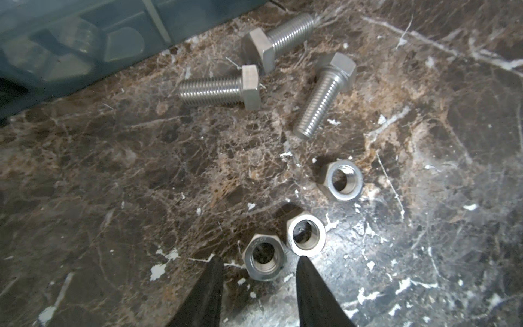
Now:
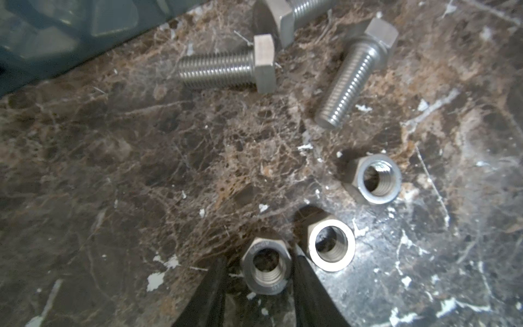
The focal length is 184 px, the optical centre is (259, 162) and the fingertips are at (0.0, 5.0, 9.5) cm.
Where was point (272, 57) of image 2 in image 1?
[256, 82]
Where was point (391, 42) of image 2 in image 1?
[350, 71]
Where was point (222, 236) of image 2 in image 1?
[216, 231]
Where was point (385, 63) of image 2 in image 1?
[348, 86]
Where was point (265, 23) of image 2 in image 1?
[251, 53]
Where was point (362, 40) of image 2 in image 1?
[329, 69]
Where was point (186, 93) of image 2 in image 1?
[184, 109]
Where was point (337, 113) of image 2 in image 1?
[310, 127]
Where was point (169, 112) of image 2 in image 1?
[170, 125]
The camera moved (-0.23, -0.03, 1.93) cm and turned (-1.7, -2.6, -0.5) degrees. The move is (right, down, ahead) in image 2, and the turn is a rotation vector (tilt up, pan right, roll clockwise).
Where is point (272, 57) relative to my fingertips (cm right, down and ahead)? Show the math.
In image 1: (256, 82)
Lens distortion: small, but non-square pixels can throw off triangulation
Depth by eye ≈ 8.3 cm
Right of the camera ≈ 0.6 cm
Down from the camera ≈ -4.5 cm
Offset = (right, down, depth) - fingertips = (0.6, -4.5, 8.3) - (0.0, 5.0, 9.5) = (0.6, -9.5, -1.2) cm
Between the fingers? no
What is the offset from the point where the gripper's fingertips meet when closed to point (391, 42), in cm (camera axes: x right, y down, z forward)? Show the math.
In image 1: (350, 71)
Lens distortion: small
With the camera's turn undone = (350, 71) rotated by (1.7, 2.6, 0.5) degrees = (363, 63)
Parallax in x = 363 - 391 = -28 px
Pixels from centre = 363 - 259 = 104 px
Depth = (focal length * move right - pixels from centre * move ahead) / parallax = (184 * (-0.23) - 104 * 1.93) / (-28) = (-42.32 - 200.72) / (-28) = -243.04 / (-28) = 8.7 cm
Right of the camera ≈ 6.3 cm
Down from the camera ≈ -5.3 cm
Offset = (right, down, depth) - fingertips = (6.3, -5.3, 8.7) - (0.0, 5.0, 9.5) = (6.3, -10.3, -0.8) cm
Between the fingers? no
